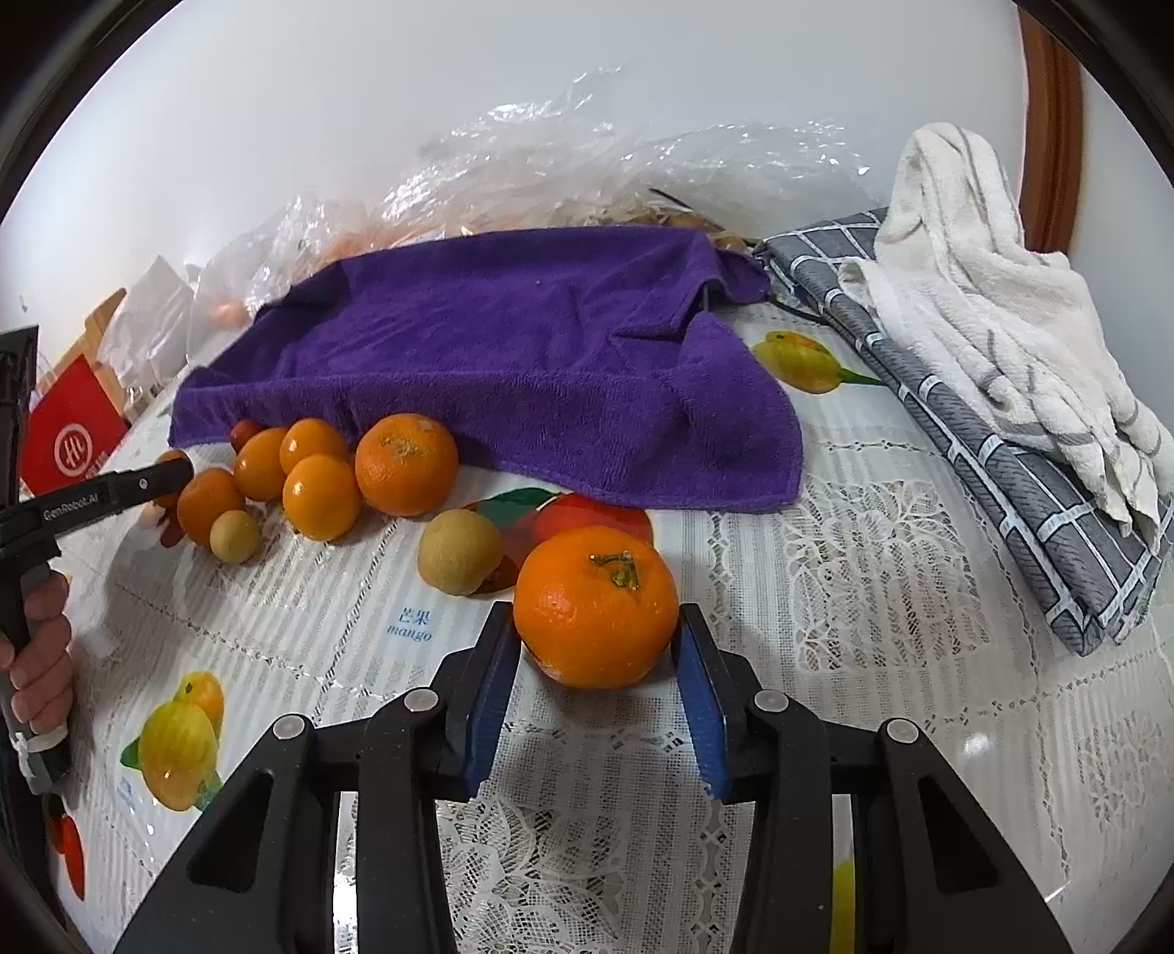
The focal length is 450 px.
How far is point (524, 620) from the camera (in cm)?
10.5
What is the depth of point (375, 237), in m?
0.330
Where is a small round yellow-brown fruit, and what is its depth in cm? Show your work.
Position in the image: (458, 551)
Endpoints: (427, 524), (486, 577)
Apparent span = sqrt((486 - 427)**2 + (577 - 524)**2) = 79 px
Physical span ~ 2.5 cm
Distance from the camera = focal length * physical span / apparent span = 450 * 2.5 / 79 = 14.2 cm
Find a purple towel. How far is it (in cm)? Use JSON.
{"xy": [569, 356], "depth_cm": 22.2}
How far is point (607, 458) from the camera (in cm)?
15.5
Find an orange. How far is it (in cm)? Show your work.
Position in the image: (596, 607)
Endpoints: (513, 606), (678, 606)
Apparent span = 678 - 513 = 165 px
Physical span ~ 4.0 cm
Distance from the camera = focal length * physical span / apparent span = 450 * 4.0 / 165 = 10.9 cm
